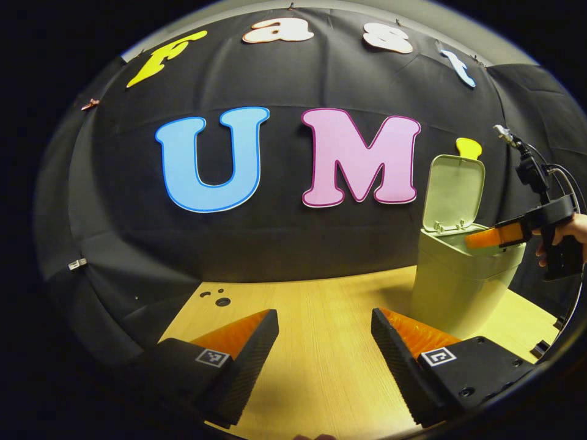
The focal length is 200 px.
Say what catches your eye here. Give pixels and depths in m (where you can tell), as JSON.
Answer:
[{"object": "wooden table", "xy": [320, 379]}, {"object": "bin", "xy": [458, 287], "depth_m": 0.226}]

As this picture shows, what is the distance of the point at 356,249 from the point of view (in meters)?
0.592

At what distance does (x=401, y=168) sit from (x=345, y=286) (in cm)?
46.5

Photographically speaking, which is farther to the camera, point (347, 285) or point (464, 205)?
point (347, 285)

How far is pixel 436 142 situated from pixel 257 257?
0.730 metres

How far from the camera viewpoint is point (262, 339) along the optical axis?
3.97 inches

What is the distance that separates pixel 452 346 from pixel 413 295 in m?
0.445

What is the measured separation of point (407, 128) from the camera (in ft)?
1.484

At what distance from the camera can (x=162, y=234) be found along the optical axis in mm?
546

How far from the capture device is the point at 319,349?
0.352 m

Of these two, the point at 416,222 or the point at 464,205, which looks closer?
the point at 464,205

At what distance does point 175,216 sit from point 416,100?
33.88 inches

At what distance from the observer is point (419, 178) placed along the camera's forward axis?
20.06 inches

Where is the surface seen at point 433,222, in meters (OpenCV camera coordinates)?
(0.319, 0.004, 0.367)

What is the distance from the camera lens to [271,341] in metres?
0.116

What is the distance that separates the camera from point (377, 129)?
457 millimetres

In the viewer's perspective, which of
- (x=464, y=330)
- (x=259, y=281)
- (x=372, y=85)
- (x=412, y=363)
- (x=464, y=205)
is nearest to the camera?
(x=412, y=363)

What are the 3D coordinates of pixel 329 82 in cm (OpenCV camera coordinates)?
(8.1, -43.5, 40.8)
